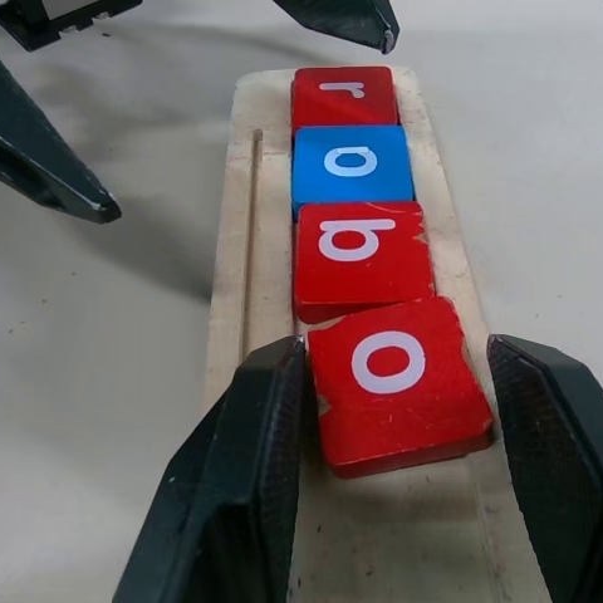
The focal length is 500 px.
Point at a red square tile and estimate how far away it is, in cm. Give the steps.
Pixel: (328, 94)
Endpoints: (293, 101), (393, 93)
Apparent size = sqrt((393 - 293)**2 + (101 - 93)**2) = 100 px
Real size ~ 3.0 cm
Distance = focal length * real size / apparent size = 500 * 3.0 / 100 = 15.0 cm
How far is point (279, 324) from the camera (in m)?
0.109
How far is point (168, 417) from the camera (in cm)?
10.2
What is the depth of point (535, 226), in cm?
13.2
